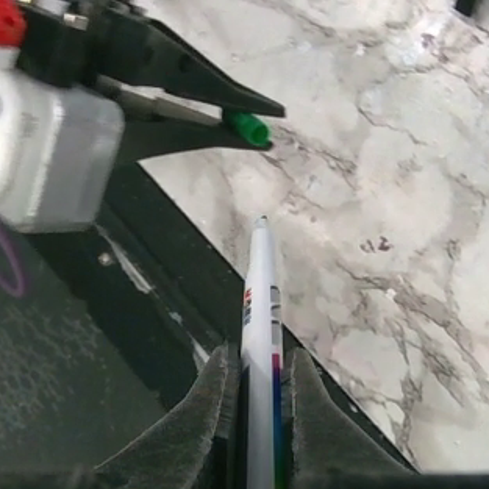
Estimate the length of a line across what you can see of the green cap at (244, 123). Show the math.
Actual size ≈ 2.3 cm
Edge pixels: (230, 111), (267, 142)
Apparent size = √((267 − 230)² + (142 − 111)²) = 48 px
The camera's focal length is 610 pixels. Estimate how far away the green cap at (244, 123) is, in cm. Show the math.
Depth = focal length × actual size ÷ apparent size = 610 × 2.3 ÷ 48 = 29.2 cm
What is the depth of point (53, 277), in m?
0.533
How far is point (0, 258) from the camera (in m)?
0.557
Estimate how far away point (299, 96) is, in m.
0.433
